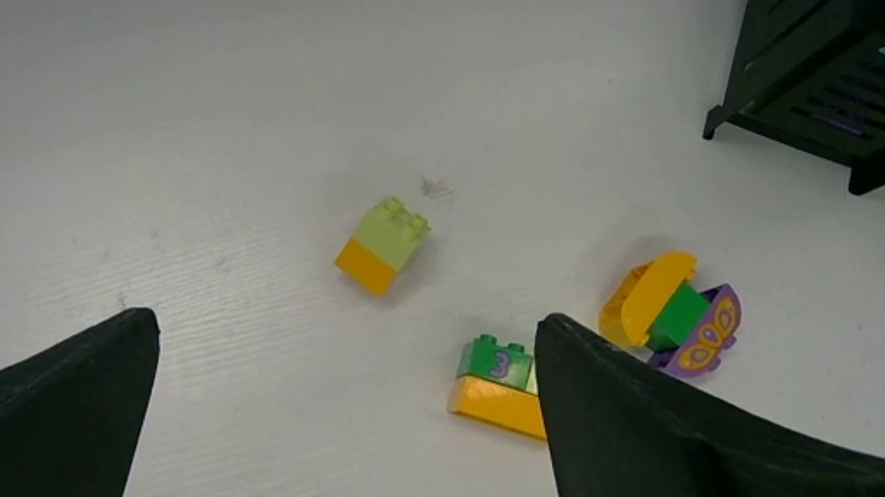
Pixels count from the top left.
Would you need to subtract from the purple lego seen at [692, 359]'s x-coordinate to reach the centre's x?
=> Yes
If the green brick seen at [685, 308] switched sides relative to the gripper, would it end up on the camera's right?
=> No
